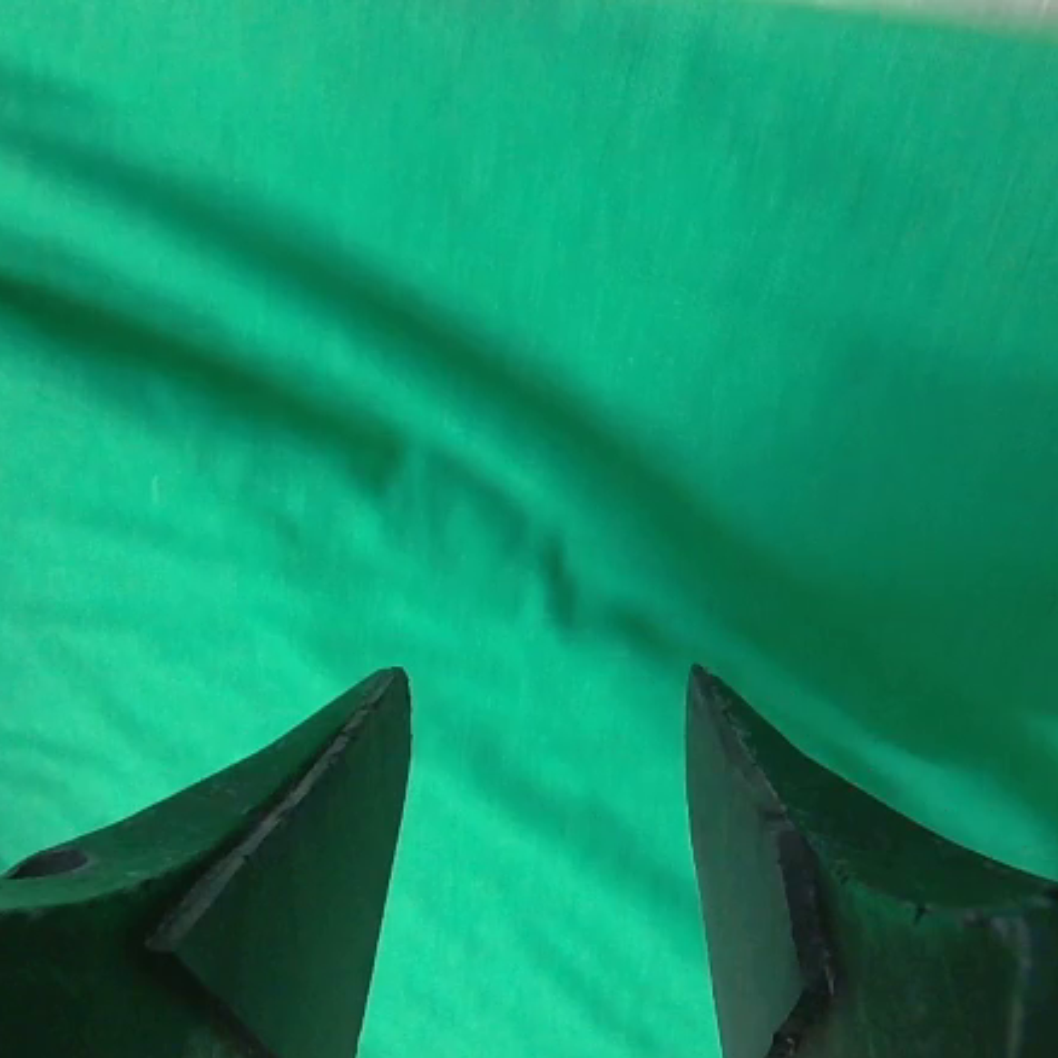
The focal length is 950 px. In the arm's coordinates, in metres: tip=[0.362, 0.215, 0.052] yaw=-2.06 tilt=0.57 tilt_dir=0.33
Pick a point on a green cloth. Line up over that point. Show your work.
Green cloth: at (535, 351)
Spot straight below the gripper: (625, 598)
Gap right in the image ≈ -0.017 m
Gap up in the image ≈ 0.044 m
Image right, in the arm's axes = (cos(yaw), sin(yaw)) = (cos(-2.06), sin(-2.06)) = (-0.470, -0.883)
Image up, in the arm's axes = (-sin(yaw), cos(yaw)) = (0.883, -0.470)
Move = gap right × image right + gap up × image up = -0.017 × (-0.470, -0.883) + 0.044 × (0.883, -0.470) = (0.047, -0.006) m
New position = tip + move = (0.362, 0.215) + (0.047, -0.006) = (0.409, 0.209) m
Distance to move = √(0.047² + (-0.006)²) = 0.047 m
Lined up before moving (within 0.02 m)? 0.047 ≥ 0.02, so no
